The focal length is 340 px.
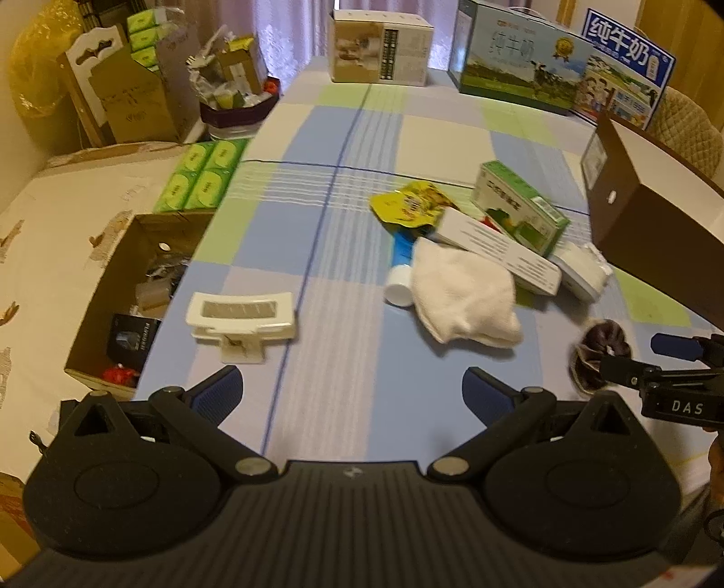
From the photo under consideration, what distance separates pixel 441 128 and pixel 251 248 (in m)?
0.357

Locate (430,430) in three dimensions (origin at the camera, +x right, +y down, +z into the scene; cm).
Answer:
(5.7, 10.5, 22.9)

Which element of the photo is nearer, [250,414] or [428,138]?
[250,414]

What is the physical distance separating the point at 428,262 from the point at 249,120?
98.2cm

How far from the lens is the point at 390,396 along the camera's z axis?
24.4 cm

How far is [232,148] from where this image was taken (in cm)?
72.6

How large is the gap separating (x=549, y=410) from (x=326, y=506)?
0.067m

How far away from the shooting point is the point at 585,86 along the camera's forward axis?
0.527 m

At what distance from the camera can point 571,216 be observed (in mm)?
379

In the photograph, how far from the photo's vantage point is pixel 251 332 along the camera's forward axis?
0.238 meters

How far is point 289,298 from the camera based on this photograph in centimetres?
25.7

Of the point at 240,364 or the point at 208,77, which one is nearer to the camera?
the point at 240,364

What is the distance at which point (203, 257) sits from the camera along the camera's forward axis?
31.3 centimetres

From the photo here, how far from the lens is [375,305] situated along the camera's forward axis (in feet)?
0.951

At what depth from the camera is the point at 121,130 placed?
87.6 cm

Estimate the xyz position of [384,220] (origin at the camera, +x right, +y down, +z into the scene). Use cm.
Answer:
(3.2, -7.0, 34.1)

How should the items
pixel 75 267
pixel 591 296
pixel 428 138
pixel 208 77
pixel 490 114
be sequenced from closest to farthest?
pixel 591 296, pixel 428 138, pixel 490 114, pixel 75 267, pixel 208 77

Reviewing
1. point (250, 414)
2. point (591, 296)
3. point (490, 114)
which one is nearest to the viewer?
point (250, 414)

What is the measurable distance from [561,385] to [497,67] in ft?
1.919

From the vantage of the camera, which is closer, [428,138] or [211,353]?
[211,353]

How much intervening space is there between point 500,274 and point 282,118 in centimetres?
41.2

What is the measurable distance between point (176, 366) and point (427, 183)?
1.075 ft

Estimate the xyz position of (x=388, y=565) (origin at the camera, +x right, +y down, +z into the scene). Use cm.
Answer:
(0.5, 4.0, 3.7)
